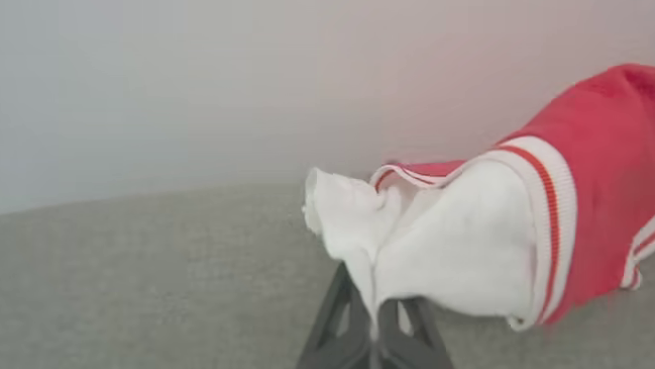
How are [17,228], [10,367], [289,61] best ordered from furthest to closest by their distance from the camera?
[289,61]
[17,228]
[10,367]

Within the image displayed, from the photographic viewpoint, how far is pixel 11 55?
37.2 centimetres

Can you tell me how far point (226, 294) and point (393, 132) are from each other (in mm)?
225

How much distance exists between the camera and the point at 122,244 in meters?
0.26

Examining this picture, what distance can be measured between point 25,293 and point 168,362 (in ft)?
0.30

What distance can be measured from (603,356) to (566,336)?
0.047ft

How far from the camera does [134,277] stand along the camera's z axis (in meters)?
0.24

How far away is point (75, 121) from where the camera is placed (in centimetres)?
41.1

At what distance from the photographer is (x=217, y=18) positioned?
34.2 cm

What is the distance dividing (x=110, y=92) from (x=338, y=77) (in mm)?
171

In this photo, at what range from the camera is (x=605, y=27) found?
0.34 m

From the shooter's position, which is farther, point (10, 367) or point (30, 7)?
point (30, 7)

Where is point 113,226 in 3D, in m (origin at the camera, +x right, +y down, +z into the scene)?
(-0.112, 0.022, 0.274)

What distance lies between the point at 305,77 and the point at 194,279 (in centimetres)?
18.9

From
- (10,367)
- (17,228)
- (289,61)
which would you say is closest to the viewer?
(10,367)

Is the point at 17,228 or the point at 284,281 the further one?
the point at 17,228

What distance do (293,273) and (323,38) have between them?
0.615 ft

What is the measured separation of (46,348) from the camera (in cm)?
22.2

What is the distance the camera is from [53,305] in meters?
0.24

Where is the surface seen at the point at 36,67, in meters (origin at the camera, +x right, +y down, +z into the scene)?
(-0.209, -0.084, 0.377)

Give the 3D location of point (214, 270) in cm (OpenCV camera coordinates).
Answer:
(-5.2, 4.0, 23.8)

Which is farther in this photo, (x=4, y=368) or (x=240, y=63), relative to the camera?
(x=240, y=63)

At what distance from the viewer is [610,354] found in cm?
17.6
